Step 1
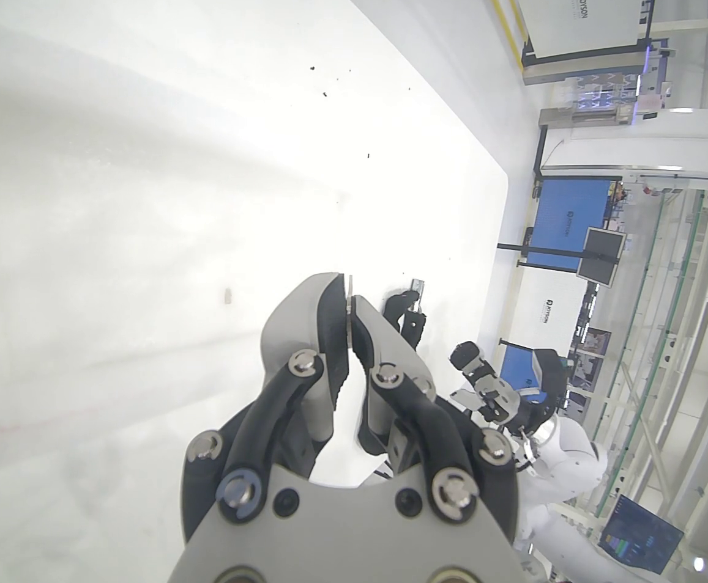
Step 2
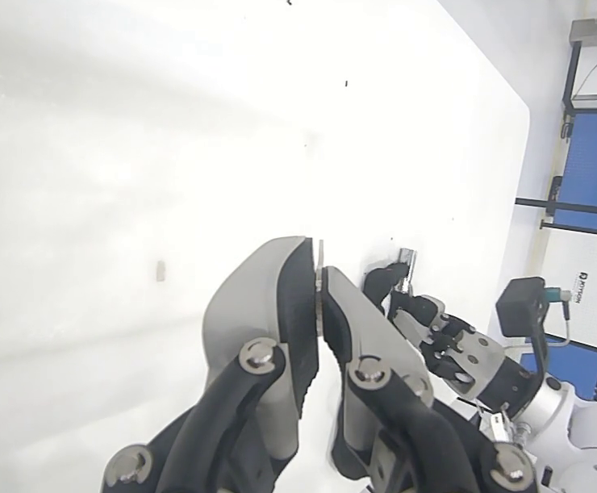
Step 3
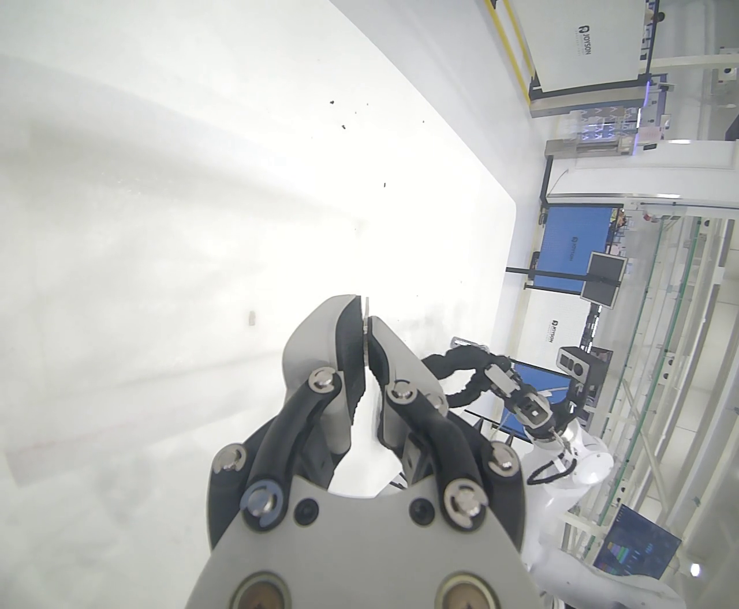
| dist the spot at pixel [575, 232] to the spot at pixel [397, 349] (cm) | 517.6 |
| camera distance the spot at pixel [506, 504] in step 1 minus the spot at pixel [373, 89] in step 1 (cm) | -23.6 |
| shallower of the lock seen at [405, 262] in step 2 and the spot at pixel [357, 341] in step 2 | spot at pixel [357, 341] in step 2 |
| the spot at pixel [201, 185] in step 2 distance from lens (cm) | 21.6 |
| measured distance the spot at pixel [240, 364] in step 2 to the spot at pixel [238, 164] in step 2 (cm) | 16.7 |
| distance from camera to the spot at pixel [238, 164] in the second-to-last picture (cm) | 23.6 |
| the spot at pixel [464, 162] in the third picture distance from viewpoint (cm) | 45.1 |
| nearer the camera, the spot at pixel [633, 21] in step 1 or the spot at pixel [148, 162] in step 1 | spot at pixel [148, 162] in step 1 |
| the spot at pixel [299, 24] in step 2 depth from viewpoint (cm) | 26.5 |
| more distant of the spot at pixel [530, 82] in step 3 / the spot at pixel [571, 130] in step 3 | spot at pixel [571, 130] in step 3 |
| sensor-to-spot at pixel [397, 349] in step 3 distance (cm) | 11.3 |
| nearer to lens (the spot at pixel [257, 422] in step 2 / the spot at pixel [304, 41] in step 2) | spot at pixel [257, 422] in step 2 |
